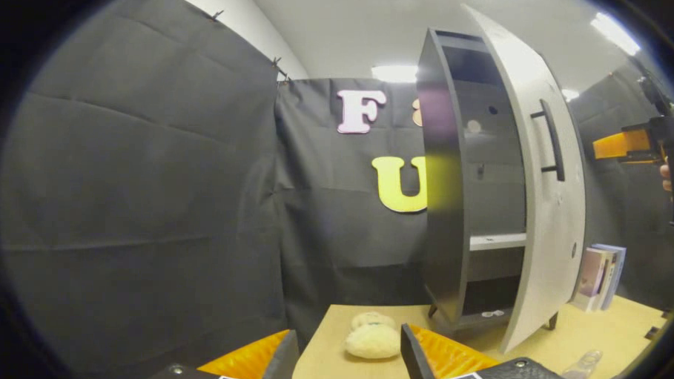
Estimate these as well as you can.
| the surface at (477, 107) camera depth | 73 centimeters |
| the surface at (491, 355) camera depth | 36 centimeters |
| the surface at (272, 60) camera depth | 128 centimeters |
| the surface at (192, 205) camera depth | 66 centimeters |
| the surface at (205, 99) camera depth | 74 centimeters |
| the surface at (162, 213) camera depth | 54 centimeters |
